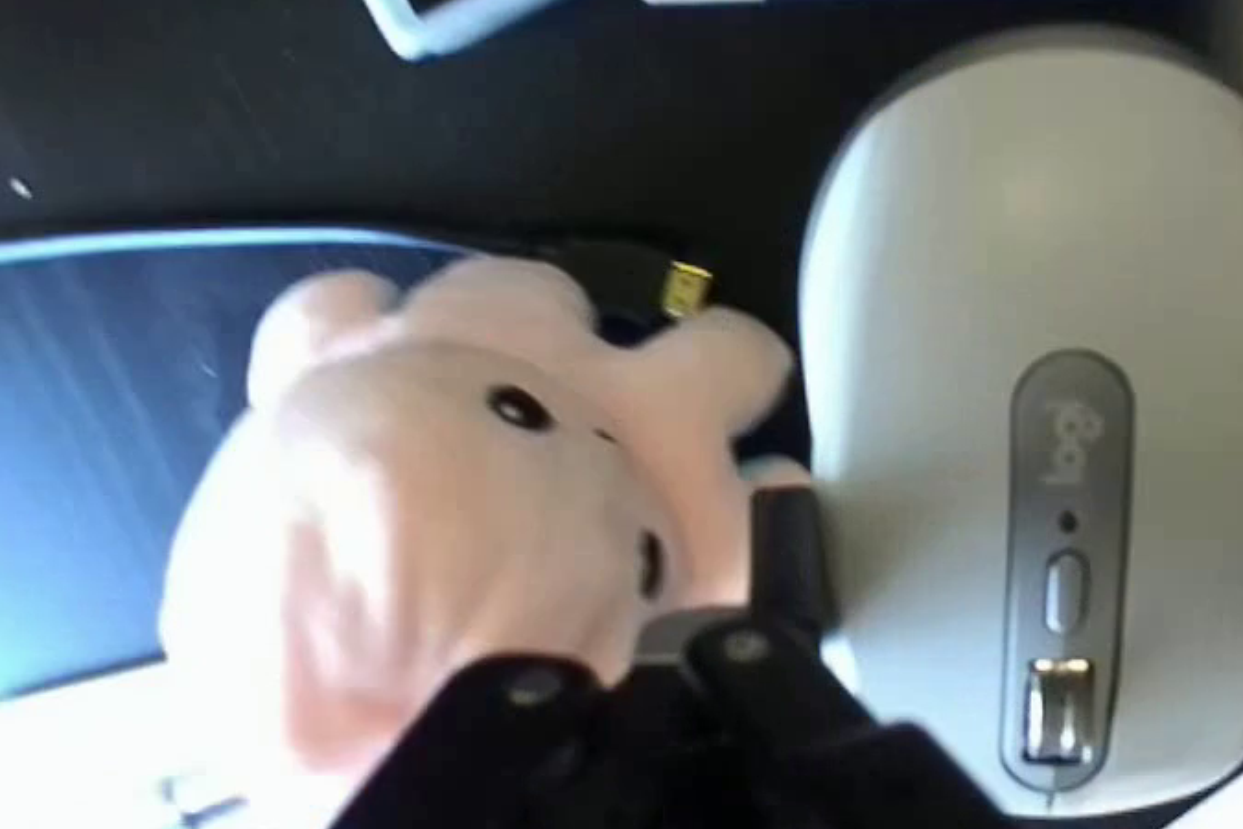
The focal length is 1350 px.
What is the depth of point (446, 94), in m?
0.346
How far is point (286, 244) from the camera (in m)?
0.367
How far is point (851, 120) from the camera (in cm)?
33.0
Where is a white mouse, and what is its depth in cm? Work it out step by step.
Location: (1059, 341)
Edge pixels: (1034, 31), (1098, 813)
Span in the image = √((1098 − 1034)² + (813 − 31)²) = 785 px
Physical span ≈ 9.4 cm
Distance from the camera = focal length × physical span ÷ span in the image = 1350 × 9.4 ÷ 785 = 16.2 cm
